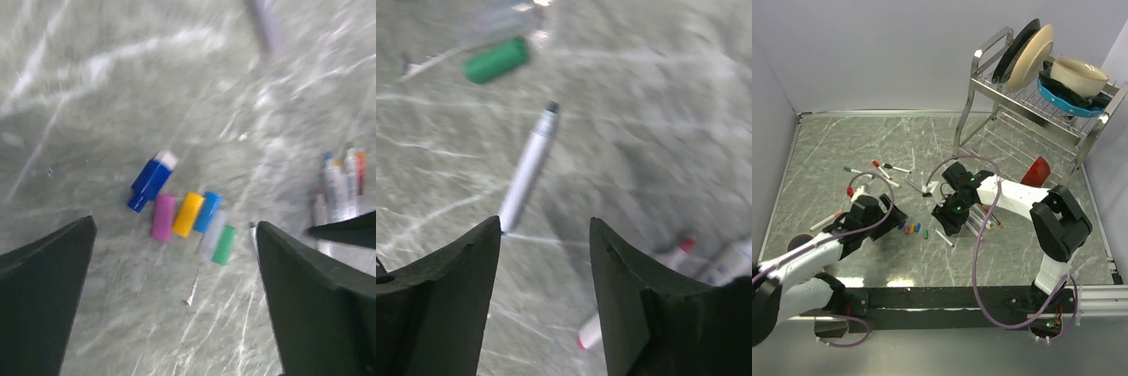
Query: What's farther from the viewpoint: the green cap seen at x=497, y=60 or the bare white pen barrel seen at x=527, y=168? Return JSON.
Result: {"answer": "bare white pen barrel"}
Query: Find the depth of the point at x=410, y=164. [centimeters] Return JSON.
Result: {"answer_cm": 19}
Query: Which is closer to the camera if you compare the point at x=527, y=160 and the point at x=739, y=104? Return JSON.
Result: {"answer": "point at x=739, y=104"}
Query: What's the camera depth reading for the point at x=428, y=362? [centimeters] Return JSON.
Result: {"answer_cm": 7}
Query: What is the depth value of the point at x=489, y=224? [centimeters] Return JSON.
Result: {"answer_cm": 13}
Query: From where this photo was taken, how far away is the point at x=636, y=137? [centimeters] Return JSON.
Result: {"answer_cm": 15}
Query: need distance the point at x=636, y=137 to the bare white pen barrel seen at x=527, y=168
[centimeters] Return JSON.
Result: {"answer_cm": 6}
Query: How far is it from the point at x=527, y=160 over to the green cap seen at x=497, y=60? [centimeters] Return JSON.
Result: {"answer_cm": 5}
